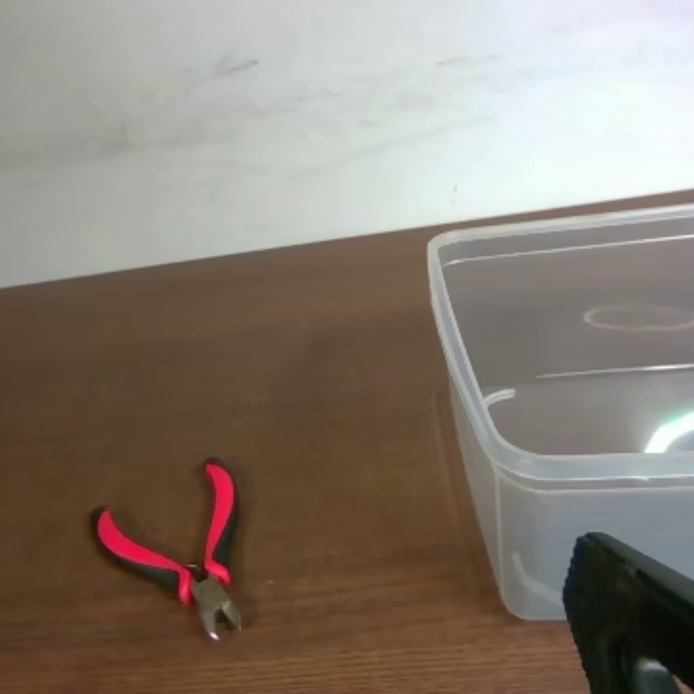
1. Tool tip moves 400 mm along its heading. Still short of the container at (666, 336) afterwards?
Nope.
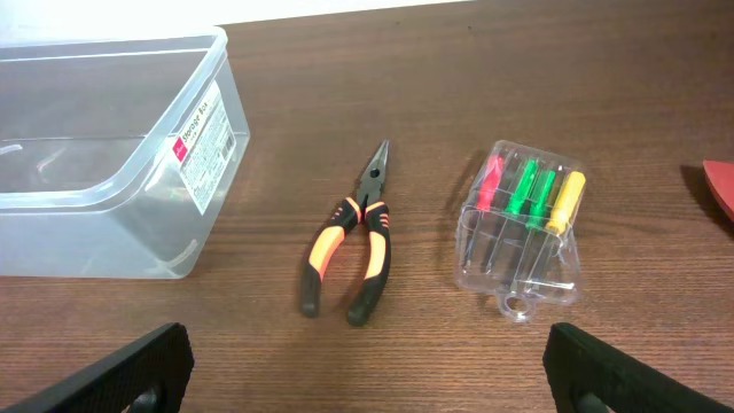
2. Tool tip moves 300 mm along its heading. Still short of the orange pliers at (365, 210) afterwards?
Nope.
